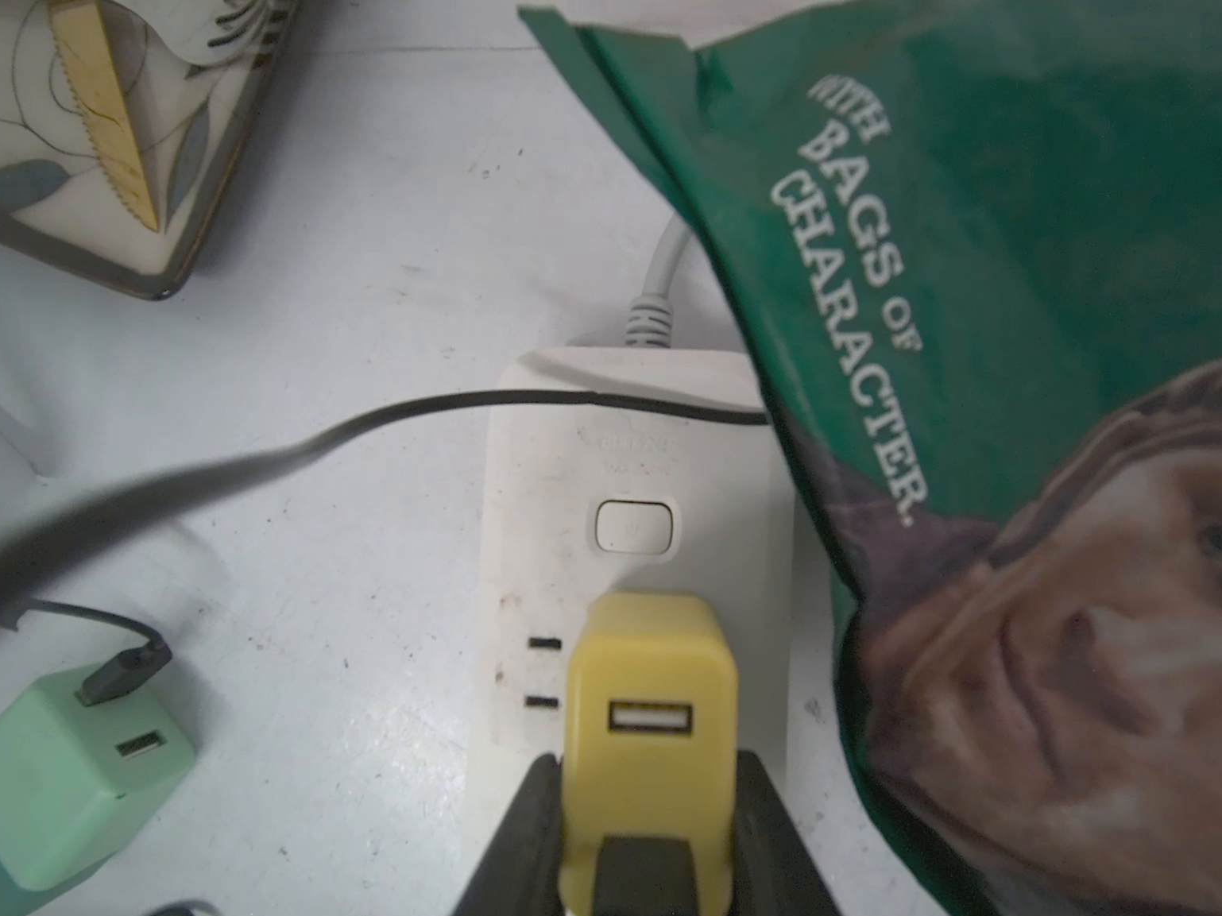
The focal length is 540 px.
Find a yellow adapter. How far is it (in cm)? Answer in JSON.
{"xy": [647, 766], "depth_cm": 7.6}
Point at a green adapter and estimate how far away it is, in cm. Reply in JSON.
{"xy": [59, 782], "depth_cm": 13.5}
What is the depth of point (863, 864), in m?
0.143
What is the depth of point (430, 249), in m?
0.162
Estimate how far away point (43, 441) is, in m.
0.169
